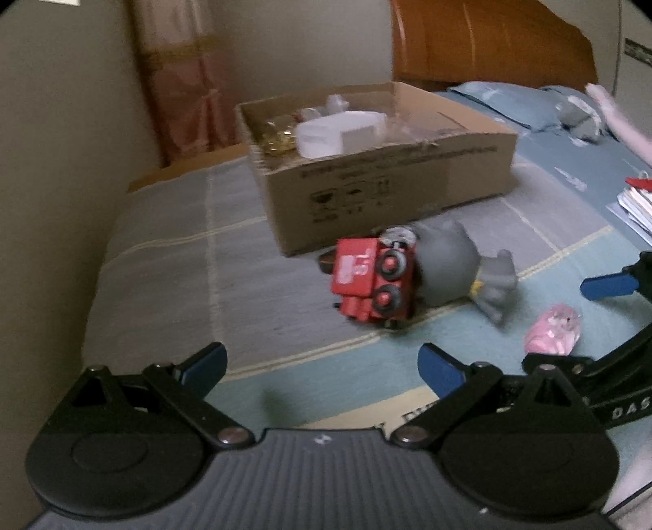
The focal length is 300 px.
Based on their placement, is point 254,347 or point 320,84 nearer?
point 254,347

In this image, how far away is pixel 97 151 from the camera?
0.37m

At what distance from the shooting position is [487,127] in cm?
26.2

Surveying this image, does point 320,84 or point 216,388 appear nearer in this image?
point 216,388

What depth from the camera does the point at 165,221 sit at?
288 millimetres

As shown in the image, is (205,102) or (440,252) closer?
(440,252)

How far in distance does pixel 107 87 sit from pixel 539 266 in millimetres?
734

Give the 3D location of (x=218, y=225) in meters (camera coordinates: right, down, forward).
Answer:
(-0.098, -0.046, 0.273)

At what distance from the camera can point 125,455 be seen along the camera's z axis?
4.6cm

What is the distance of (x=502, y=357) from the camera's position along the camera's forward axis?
6.45 inches

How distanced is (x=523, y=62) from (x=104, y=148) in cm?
169.1

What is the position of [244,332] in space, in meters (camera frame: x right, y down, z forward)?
(-0.051, 0.038, 0.193)

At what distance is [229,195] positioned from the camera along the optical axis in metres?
0.31

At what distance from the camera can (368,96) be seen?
392mm

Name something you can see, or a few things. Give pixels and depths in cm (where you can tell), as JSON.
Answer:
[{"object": "pink clear keychain charm", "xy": [551, 328]}, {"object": "grey figurine", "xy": [460, 269], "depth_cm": 16.8}, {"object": "wooden headboard", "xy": [489, 41], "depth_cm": 88.8}, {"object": "cardboard box", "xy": [379, 163], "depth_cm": 20.4}, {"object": "red toy truck", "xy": [373, 281], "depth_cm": 17.2}]

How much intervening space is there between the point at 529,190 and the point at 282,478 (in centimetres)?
38.4

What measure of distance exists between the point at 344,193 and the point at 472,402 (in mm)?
172

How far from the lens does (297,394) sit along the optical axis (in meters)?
0.16
